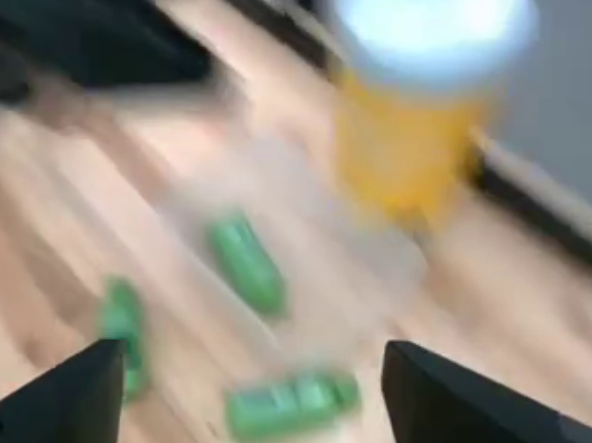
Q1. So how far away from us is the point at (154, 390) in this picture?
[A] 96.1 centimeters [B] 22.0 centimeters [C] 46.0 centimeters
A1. C

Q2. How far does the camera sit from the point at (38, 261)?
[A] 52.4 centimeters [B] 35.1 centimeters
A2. A

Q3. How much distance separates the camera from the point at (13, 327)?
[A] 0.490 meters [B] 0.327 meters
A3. A

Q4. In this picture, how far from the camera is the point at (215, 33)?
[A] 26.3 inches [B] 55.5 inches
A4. A

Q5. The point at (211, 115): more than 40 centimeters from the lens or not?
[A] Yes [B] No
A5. A

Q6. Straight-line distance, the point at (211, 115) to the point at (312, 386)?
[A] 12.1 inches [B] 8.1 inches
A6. A

